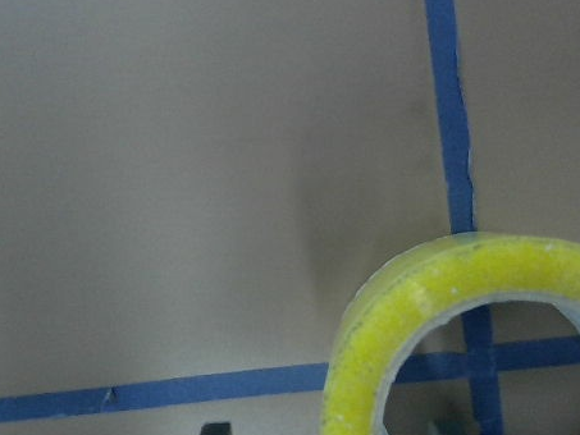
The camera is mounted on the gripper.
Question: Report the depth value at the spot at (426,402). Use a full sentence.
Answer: The distance between the lens and the spot at (426,402) is 8.4 inches.

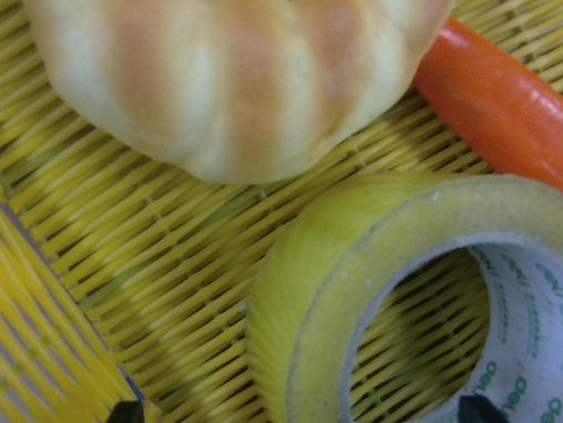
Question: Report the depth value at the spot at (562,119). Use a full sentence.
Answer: The distance between the lens and the spot at (562,119) is 6.4 inches.

